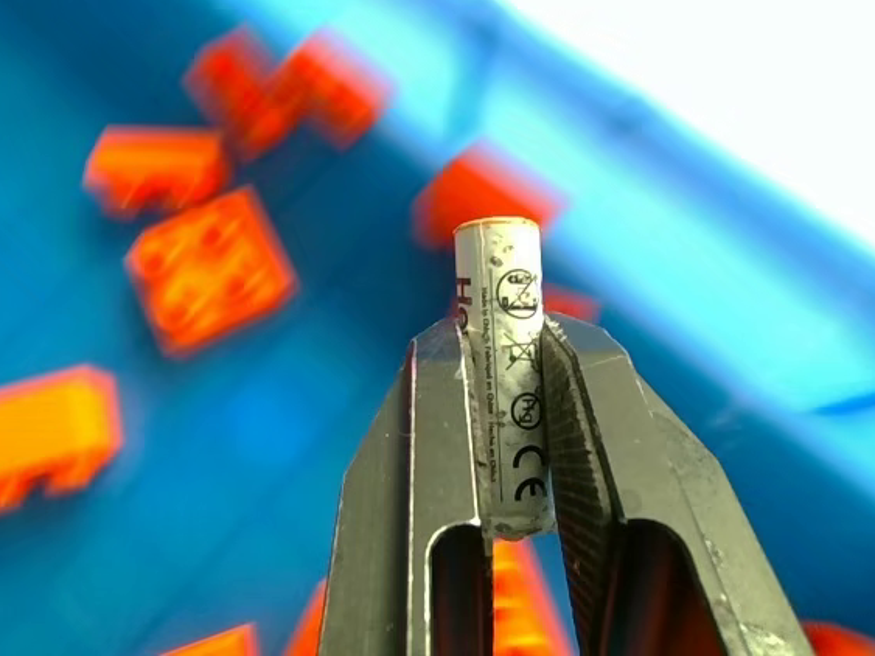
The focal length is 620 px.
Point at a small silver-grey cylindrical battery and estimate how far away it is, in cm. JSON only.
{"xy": [499, 275], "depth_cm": 9.2}
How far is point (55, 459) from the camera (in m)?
0.134
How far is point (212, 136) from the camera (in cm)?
17.0
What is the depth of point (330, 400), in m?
0.151
